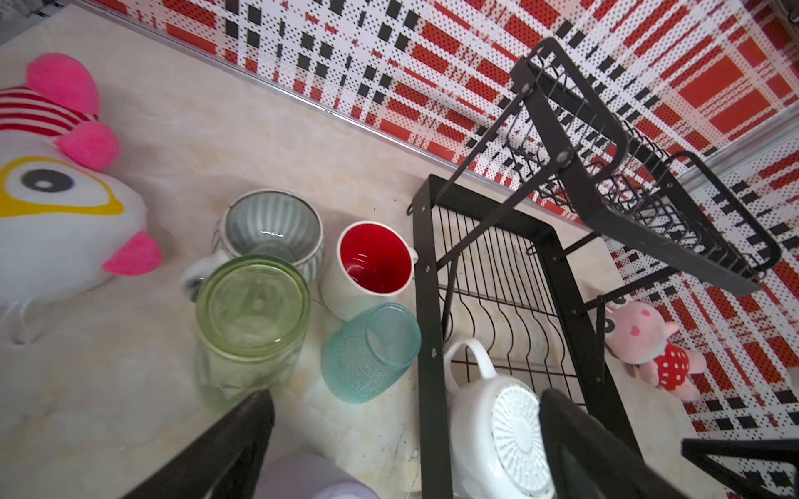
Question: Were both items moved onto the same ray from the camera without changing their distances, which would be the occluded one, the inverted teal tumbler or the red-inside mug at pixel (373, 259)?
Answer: the red-inside mug

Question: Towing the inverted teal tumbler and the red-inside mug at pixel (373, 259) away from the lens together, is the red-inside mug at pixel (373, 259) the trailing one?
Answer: no

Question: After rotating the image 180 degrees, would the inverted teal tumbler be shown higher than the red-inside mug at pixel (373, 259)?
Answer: yes

